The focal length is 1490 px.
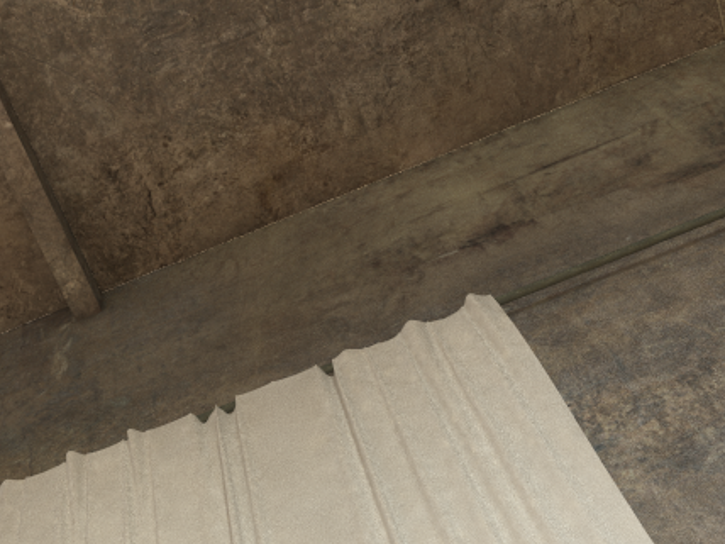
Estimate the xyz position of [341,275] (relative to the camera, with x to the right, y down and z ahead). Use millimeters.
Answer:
(-134, 29, 9515)

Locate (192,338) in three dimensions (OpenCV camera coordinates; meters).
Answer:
(-1.07, 0.41, 9.45)

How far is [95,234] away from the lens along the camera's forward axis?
10638 millimetres

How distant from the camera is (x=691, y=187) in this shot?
29.1ft

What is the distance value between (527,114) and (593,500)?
5195 mm

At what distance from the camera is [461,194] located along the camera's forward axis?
10.0 m

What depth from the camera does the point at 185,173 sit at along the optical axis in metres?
10.6

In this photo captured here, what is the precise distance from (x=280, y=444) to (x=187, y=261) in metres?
3.55

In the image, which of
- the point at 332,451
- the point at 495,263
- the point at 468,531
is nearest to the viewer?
the point at 468,531

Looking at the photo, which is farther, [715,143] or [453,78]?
[453,78]

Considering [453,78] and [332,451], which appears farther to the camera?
[453,78]

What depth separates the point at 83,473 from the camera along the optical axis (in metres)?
7.85

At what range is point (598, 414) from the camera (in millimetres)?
6935

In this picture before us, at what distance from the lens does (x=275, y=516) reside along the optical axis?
22.2 feet

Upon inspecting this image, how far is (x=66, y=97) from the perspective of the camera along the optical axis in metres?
10.3

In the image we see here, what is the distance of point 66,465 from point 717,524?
12.0 feet

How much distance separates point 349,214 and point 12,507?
11.8ft

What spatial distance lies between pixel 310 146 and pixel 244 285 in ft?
4.15

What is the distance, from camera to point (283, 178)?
35.2ft

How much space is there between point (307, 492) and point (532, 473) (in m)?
1.11

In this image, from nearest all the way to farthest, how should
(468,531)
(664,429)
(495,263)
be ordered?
(468,531), (664,429), (495,263)

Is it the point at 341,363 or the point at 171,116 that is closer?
the point at 341,363

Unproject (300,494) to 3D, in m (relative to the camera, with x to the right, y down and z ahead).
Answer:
(-0.29, 1.02, 6.86)
